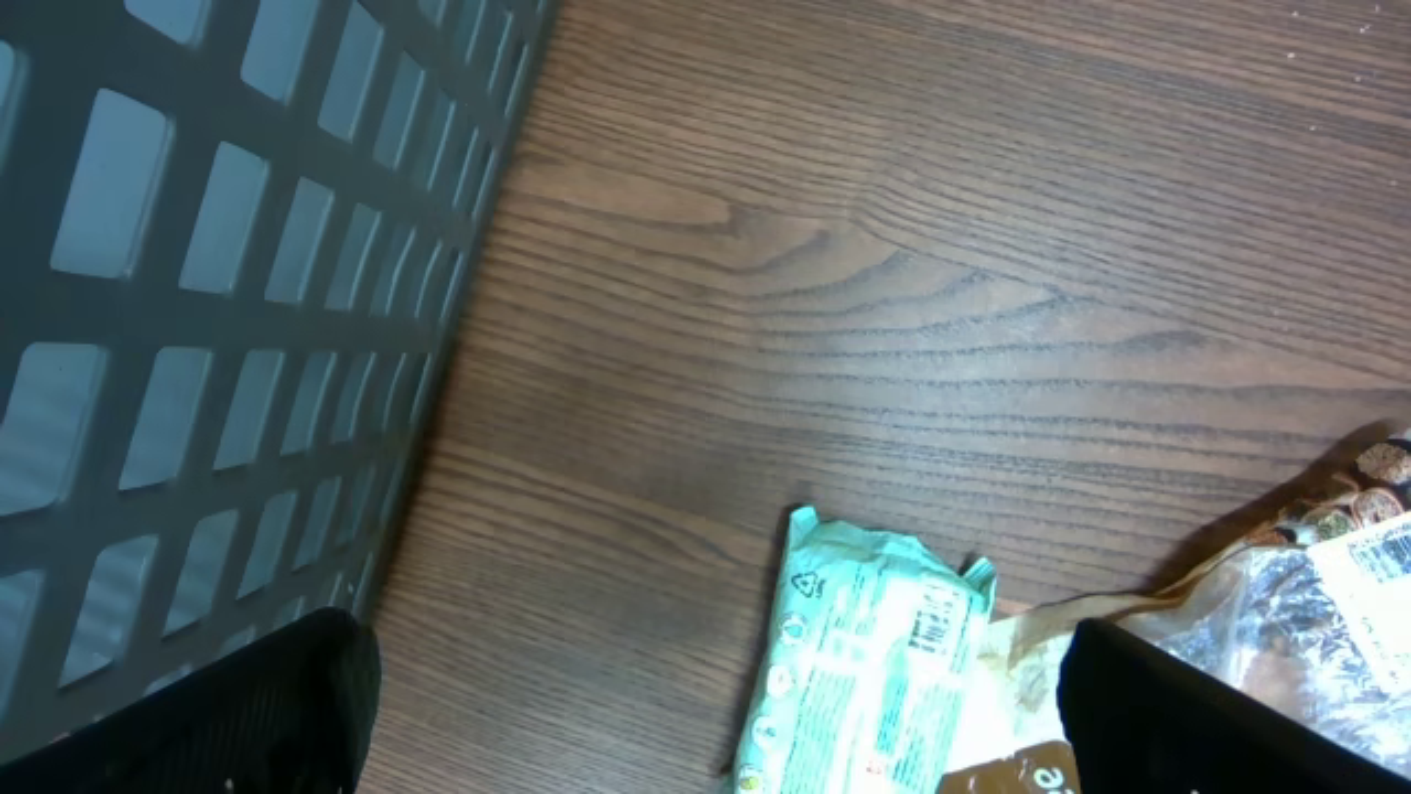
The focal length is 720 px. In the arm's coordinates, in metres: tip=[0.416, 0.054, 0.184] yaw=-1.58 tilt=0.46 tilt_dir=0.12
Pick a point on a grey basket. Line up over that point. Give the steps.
Grey basket: at (256, 144)
Where the gripper would land: (736, 485)
Gap right in the picture ≈ -0.085 m
Gap up in the picture ≈ 0.079 m
Picture right, in the arm's axes = (cos(yaw), sin(yaw)) = (cos(-1.58), sin(-1.58)) = (-0.009, -1.000)
Picture up, in the arm's axes = (-sin(yaw), cos(yaw)) = (1.000, -0.009)
Move = gap right × picture right + gap up × picture up = -0.085 × (-0.009, -1.000) + 0.079 × (1.000, -0.009) = (0.080, 0.084) m
Goal = tip + move = (0.416, 0.054) + (0.080, 0.084) = (0.496, 0.138) m
Distance to move = √(0.080² + 0.084²) = 0.116 m
Lined up before the move (within 0.02 m)? 0.116 ≥ 0.02, so no
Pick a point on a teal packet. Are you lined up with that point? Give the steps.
Teal packet: at (878, 620)
Where the gripper would land: (736, 485)
Gap right in the picture ≈ 0.052 m
Gap up in the picture ≈ -0.046 m
Picture right, in the arm's axes = (cos(yaw), sin(yaw)) = (cos(-1.58), sin(-1.58)) = (-0.009, -1.000)
Picture up, in the arm's axes = (-sin(yaw), cos(yaw)) = (1.000, -0.009)
Move = gap right × picture right + gap up × picture up = 0.052 × (-0.009, -1.000) + (-0.046) × (1.000, -0.009) = (-0.046, -0.052) m
Goal = tip + move = (0.416, 0.054) + (-0.046, -0.052) = (0.370, 0.002) m
Distance to move = √((-0.046)² + (-0.052)²) = 0.069 m
Lined up (within 0.02 m)? 0.069 ≥ 0.02, so no
